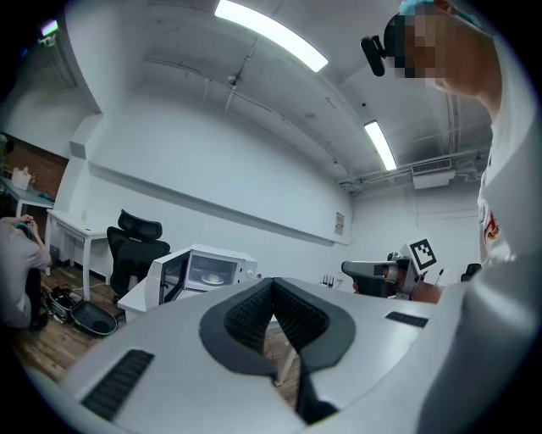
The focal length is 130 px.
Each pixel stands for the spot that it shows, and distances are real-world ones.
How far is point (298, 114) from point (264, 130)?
0.678 meters

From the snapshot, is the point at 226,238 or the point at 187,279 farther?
the point at 226,238

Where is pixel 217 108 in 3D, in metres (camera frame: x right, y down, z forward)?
(-0.904, -1.818, 1.686)

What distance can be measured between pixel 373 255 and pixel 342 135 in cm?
288.3

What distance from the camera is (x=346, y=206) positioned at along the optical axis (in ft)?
10.834

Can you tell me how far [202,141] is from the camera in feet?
5.180

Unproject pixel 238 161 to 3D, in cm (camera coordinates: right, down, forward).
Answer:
(-49.8, -84.5, 183.9)

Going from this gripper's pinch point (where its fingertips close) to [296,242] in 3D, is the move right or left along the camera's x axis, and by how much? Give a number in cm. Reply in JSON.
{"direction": "right", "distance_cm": 50.5}

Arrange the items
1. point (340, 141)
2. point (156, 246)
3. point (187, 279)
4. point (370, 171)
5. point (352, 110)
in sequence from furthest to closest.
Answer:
point (370, 171) → point (340, 141) → point (352, 110) → point (156, 246) → point (187, 279)

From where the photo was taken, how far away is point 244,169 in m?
1.878

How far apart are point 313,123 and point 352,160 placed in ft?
4.326

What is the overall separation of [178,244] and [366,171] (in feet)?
13.618

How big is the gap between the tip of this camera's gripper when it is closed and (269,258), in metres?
2.155

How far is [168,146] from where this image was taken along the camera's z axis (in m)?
1.340

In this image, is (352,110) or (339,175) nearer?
(352,110)

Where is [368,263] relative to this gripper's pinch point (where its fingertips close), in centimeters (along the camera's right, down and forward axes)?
(16.2, 2.8, 7.4)

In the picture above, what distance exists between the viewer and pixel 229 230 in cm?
185.7

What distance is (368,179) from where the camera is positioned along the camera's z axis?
2570 millimetres

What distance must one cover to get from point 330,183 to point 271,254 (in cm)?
225.4

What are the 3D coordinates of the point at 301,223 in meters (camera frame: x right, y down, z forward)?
(0.584, 0.128, 2.365)

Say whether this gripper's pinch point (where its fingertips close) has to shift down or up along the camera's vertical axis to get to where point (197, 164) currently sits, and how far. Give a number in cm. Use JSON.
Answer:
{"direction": "up", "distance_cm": 77.4}

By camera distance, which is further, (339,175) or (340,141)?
(339,175)

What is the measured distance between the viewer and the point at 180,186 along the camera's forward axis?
4.664 feet

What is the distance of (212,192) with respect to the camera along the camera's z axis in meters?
1.628

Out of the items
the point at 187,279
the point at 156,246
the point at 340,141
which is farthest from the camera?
the point at 340,141

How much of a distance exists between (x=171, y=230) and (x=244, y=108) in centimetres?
222.2

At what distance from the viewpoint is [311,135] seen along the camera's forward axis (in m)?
2.079
